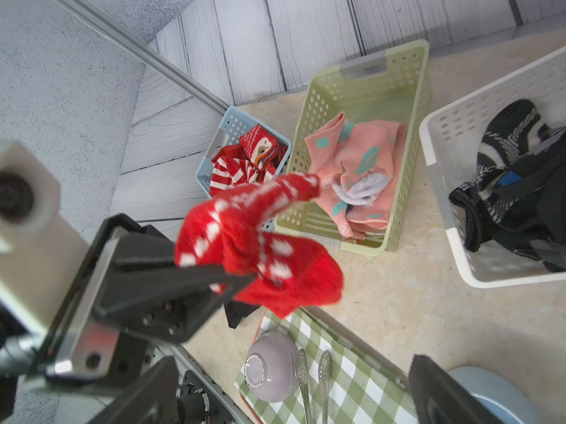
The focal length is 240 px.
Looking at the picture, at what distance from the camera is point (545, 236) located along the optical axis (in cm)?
23.2

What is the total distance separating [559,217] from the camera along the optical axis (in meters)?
0.20

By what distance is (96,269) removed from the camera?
12.8 cm

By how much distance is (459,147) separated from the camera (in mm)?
336

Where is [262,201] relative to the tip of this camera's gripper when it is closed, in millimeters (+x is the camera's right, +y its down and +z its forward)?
(-16, -60, 31)

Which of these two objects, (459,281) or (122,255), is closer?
(122,255)

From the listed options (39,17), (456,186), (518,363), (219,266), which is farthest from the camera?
(39,17)

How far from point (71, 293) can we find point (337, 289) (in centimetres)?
16.0

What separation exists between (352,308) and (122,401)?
1.235ft

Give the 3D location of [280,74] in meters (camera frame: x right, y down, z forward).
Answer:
(-0.005, -0.315, 0.606)

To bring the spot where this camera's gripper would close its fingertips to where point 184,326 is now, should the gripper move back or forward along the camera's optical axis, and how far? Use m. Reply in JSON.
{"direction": "forward", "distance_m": 0.050}

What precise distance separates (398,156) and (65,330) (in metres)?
0.40

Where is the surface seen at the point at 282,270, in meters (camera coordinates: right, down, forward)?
(0.000, 0.029, 0.126)

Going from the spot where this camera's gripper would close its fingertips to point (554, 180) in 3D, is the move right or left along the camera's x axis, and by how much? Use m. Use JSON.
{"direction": "right", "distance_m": 0.239}

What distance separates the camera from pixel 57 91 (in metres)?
0.56

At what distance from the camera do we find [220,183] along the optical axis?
58.1cm

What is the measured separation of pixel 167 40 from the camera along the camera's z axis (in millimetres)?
614

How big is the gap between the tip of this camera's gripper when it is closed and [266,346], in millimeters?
377

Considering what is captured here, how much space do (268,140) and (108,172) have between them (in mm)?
433

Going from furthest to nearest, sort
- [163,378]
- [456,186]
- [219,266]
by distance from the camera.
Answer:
[456,186] > [219,266] > [163,378]

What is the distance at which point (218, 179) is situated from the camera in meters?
0.58

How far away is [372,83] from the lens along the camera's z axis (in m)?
0.43

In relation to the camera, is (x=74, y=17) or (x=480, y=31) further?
(x=74, y=17)

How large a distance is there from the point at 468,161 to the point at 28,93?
82.9 centimetres

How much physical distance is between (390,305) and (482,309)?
0.375 feet

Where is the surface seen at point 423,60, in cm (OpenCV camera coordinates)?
(19.5, -19.5, 33.1)

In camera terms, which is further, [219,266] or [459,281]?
[459,281]
